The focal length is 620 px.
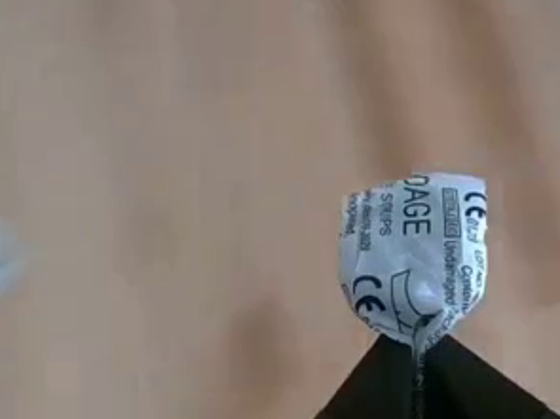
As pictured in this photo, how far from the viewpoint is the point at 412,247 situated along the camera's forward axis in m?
0.102

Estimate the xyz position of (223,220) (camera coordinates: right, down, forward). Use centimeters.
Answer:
(-2.1, 0.5, 24.0)

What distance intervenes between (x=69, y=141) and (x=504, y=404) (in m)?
0.210

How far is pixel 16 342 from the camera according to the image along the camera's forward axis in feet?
0.716

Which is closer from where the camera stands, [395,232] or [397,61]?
[395,232]

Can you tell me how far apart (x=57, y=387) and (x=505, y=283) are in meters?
0.171

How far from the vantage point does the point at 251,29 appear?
271mm

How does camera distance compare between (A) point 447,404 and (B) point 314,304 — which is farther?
(B) point 314,304

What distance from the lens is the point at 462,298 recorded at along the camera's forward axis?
96 mm

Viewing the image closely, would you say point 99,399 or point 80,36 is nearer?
point 99,399

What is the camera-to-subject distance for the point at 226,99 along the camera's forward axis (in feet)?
0.848

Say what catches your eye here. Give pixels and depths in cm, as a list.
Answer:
- crinkly white printed sachet (418, 268): 10.0 cm

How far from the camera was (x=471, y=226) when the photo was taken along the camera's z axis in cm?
10.2

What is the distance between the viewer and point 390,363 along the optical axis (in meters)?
0.087

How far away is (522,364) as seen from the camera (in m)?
0.230

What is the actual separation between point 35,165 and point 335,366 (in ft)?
0.436

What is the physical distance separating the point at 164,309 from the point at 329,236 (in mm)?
68

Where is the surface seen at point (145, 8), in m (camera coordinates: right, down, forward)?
(-0.054, -0.083, 0.269)
